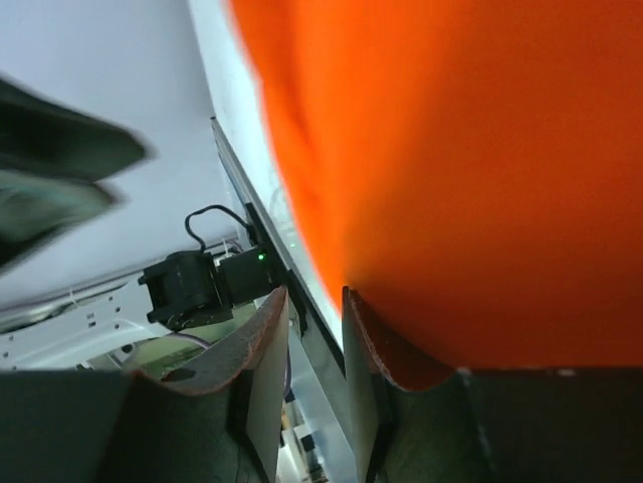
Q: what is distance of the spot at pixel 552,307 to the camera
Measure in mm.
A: 81 mm
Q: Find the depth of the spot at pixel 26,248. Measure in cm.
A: 15.8 cm
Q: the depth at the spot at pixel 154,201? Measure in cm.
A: 73.4 cm
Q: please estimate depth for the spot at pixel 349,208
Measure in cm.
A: 13.3 cm
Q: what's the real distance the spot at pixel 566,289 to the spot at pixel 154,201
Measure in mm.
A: 753 mm
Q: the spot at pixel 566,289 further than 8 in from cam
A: No
